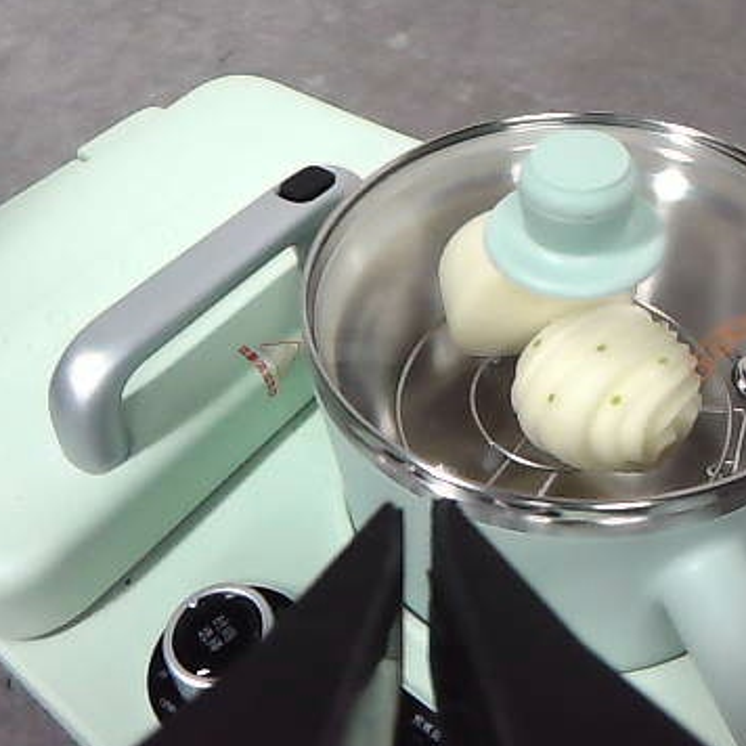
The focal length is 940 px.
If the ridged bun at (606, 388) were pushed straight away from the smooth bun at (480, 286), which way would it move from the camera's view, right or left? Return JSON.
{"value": "right"}
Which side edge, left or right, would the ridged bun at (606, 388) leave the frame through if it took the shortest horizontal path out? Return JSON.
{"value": "right"}
